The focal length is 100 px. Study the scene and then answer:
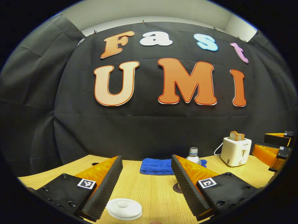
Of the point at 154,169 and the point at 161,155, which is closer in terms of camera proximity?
the point at 154,169

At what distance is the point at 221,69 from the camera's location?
533 mm

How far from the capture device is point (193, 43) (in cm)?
55.0

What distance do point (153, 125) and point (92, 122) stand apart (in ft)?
1.266

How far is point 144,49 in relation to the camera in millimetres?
583

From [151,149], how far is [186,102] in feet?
1.242

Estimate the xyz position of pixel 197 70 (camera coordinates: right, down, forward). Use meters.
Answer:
(0.303, -0.293, 0.536)

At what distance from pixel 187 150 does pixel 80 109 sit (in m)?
0.757

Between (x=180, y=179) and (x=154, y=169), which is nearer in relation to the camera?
(x=180, y=179)

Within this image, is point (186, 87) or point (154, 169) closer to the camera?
point (154, 169)

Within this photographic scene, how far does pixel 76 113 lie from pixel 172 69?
697 millimetres

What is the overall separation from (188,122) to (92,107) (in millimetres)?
605

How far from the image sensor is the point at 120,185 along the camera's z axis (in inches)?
11.91

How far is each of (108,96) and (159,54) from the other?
45.3 cm

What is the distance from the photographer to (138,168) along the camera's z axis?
49.2cm

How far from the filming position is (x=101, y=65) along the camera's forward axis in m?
0.597

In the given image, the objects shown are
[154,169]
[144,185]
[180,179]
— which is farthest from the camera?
[154,169]

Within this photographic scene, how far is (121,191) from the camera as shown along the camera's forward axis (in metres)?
0.263

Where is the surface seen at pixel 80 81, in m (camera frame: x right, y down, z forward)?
(-0.484, -0.252, 0.582)

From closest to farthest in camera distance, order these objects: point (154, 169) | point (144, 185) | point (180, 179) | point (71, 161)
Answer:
point (180, 179) → point (144, 185) → point (154, 169) → point (71, 161)

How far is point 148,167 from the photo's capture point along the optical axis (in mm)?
452

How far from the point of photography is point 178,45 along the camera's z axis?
0.560 meters

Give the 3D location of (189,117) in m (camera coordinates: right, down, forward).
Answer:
(0.234, 0.037, 0.561)
